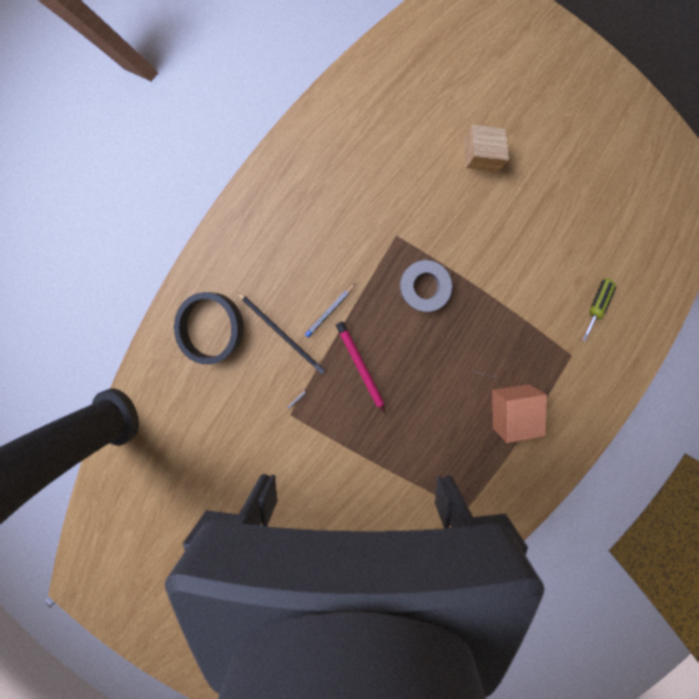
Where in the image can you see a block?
(486, 147)

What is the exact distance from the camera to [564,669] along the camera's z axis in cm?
131.4

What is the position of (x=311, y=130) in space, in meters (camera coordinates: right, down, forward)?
(-0.050, -0.286, 0.402)

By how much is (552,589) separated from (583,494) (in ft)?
1.79

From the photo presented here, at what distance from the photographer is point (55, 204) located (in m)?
1.09

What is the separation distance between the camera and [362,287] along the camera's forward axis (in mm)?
428

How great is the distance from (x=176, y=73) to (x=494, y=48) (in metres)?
1.28

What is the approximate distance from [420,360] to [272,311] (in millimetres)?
193

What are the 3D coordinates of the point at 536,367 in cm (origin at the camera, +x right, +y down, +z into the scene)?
(24.7, 2.4, 42.7)

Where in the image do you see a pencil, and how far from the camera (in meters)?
[328, 311], 0.428 meters

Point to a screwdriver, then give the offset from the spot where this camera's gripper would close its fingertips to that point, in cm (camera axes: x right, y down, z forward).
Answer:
(601, 302), offset (33.1, -12.7, 23.5)

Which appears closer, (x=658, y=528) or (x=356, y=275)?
(x=356, y=275)

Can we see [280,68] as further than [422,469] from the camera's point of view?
Yes

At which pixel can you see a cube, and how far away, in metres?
(519, 412), 0.382 metres

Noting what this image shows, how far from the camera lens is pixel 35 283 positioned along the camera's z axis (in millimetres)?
1150

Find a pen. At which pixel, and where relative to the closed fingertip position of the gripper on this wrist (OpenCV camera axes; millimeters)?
[360,365], offset (10, -46, 274)

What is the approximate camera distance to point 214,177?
105.3 cm

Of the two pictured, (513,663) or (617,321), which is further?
(513,663)

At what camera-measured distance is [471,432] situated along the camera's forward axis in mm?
444

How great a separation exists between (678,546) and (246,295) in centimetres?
174.5

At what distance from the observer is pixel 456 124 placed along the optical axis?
390 mm

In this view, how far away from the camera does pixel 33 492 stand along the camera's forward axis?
0.24 m
